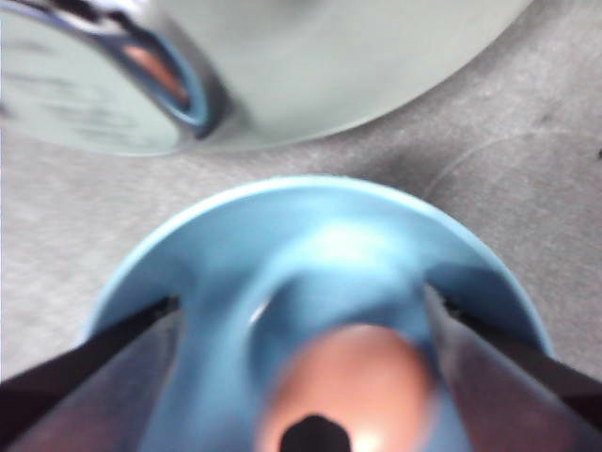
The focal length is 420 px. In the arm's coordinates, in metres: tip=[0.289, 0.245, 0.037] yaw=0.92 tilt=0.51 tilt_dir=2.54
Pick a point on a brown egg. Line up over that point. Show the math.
Brown egg: pixel (360, 377)
Where the gripper would land: (308, 304)
Offset right in the image ≈ 0.015 m
Offset up in the image ≈ -0.018 m
Image right, in the arm's axes = (cos(yaw), sin(yaw)) = (cos(0.92), sin(0.92)) = (0.606, 0.796)
Image up, in the arm's axes = (-sin(yaw), cos(yaw)) = (-0.796, 0.606)
Move = offset right × image right + offset up × image up = 0.015 × (0.606, 0.796) + (-0.018) × (-0.796, 0.606) = (0.023, 0.001) m
New position = tip + move = (0.289, 0.245) + (0.023, 0.001) = (0.312, 0.246) m
Distance to move = √(0.023² + 0.001²) = 0.023 m
Lined up to begin with (within 0.02 m)? 0.023 ≥ 0.02, so no
